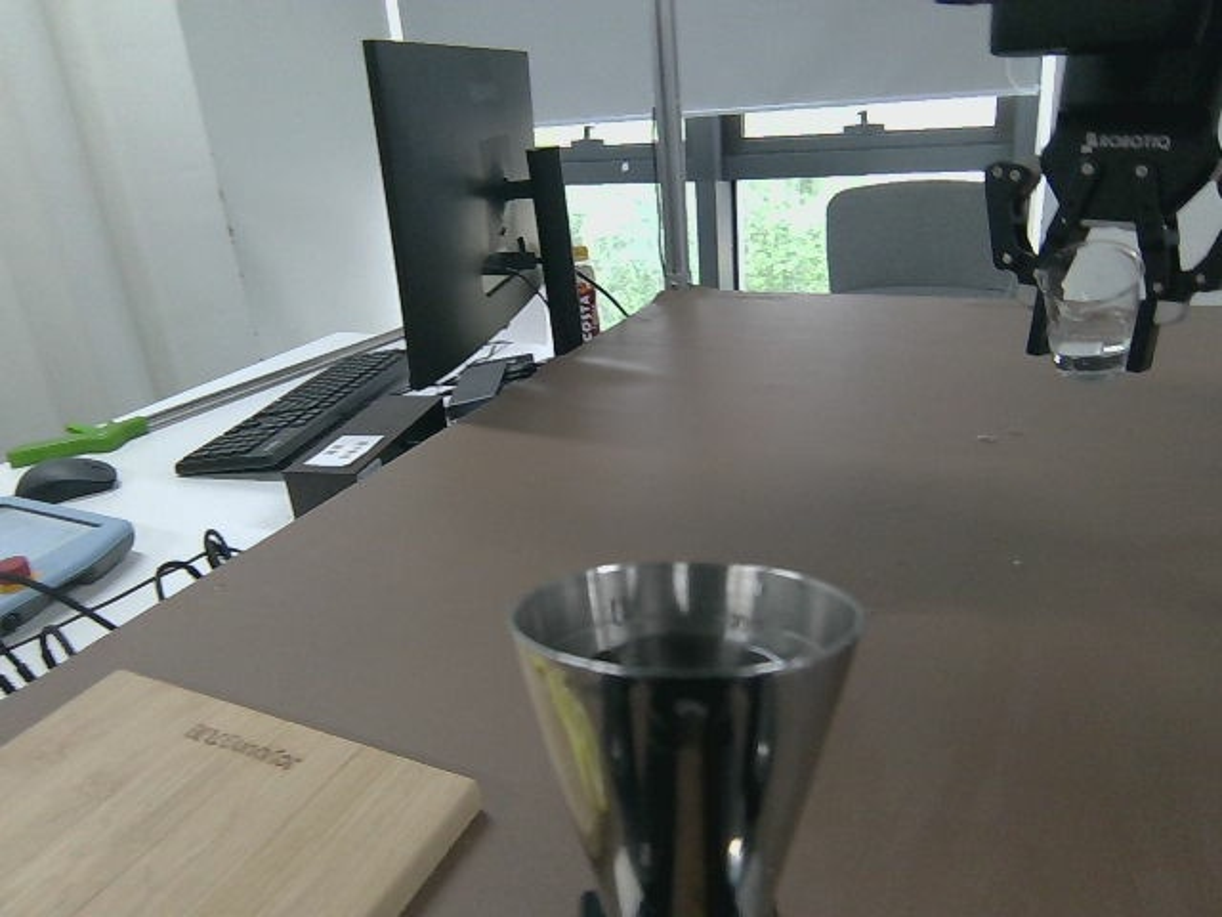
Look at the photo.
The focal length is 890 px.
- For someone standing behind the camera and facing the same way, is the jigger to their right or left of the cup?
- Left
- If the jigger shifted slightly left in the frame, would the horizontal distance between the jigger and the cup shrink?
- No
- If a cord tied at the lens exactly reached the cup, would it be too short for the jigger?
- No
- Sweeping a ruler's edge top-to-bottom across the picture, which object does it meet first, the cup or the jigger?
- The cup
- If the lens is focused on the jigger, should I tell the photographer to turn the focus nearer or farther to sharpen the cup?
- Farther
